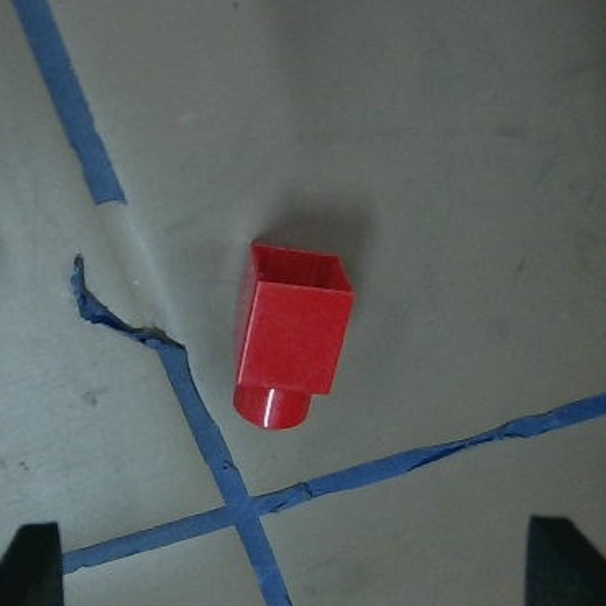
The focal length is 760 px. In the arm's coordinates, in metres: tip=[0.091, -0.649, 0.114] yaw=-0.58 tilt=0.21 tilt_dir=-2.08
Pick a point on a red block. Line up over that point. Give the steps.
Red block: pixel (298, 289)
Where the gripper would land: (266, 363)
Offset right in the picture: about 0.010 m
Offset up in the picture: about 0.025 m
Picture right, in the arm's axes = (cos(yaw), sin(yaw)) = (cos(-0.58), sin(-0.58)) = (0.836, -0.548)
Picture up, in the arm's axes = (-sin(yaw), cos(yaw)) = (0.548, 0.836)
Move = offset right * picture right + offset up * picture up = 0.010 * (0.836, -0.548) + 0.025 * (0.548, 0.836) = (0.022, 0.015) m
New position = tip + move = (0.091, -0.649) + (0.022, 0.015) = (0.113, -0.634) m
Length of the move = sqrt(0.022^2 + 0.015^2) = 0.027 m
Lined up to begin with (within 0.02 m)? 0.027 >= 0.02, so no
